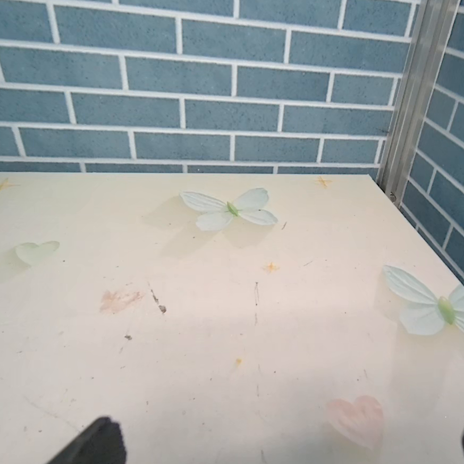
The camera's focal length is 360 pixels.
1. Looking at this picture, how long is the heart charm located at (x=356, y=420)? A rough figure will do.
3 cm
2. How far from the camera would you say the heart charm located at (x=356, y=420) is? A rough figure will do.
23 cm
